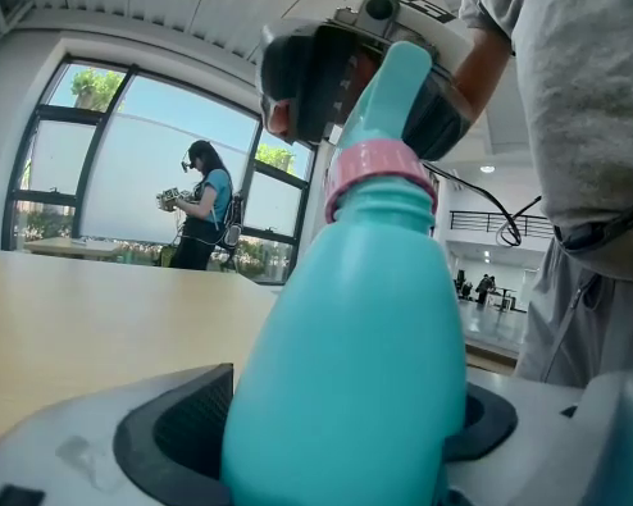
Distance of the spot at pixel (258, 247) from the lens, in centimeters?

252.7 centimeters, roughly.

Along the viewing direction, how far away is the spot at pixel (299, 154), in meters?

About 2.715 meters from the camera.

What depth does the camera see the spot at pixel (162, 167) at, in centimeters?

About 167.9 centimeters.

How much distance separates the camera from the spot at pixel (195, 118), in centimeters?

It's about 180.3 centimeters away.

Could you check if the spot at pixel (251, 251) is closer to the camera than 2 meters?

no

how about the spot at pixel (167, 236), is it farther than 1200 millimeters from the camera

yes

